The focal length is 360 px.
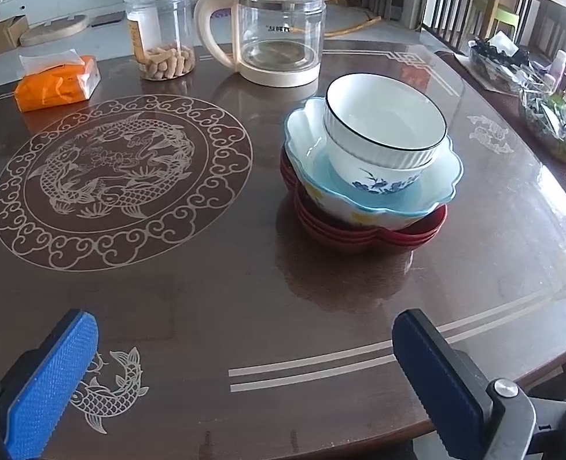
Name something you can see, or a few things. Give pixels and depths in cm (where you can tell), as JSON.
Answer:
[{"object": "brown table", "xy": [179, 292], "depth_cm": 30.8}, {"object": "clear jar", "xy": [162, 32]}, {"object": "orange tissue pack", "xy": [59, 83], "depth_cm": 47.0}, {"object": "white ribbed bowl", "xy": [385, 127], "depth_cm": 31.5}, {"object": "glass kettle", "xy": [278, 25]}, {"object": "carved fish-and-cloud medallion", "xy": [121, 182], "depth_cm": 38.9}]

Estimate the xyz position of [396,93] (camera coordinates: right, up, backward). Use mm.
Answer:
(114, 131, -320)

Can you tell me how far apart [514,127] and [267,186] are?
24.50 inches

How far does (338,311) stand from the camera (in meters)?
0.308

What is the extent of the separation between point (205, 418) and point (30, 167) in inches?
15.88

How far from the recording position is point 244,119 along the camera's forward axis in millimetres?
478

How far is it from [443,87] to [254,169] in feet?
1.429

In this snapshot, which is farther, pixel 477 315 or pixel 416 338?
pixel 477 315

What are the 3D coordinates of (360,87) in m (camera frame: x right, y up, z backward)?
(0.077, 0.135, -0.317)

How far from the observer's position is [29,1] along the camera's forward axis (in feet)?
6.166

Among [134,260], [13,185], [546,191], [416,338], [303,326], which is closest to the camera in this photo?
[416,338]

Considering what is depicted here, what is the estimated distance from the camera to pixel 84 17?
203.5cm

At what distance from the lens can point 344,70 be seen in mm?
595

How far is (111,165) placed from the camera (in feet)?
1.339

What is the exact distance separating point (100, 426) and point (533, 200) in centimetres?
57.0

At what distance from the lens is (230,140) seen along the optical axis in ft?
1.468

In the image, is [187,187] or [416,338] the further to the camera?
[187,187]

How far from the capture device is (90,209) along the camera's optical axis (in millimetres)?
361
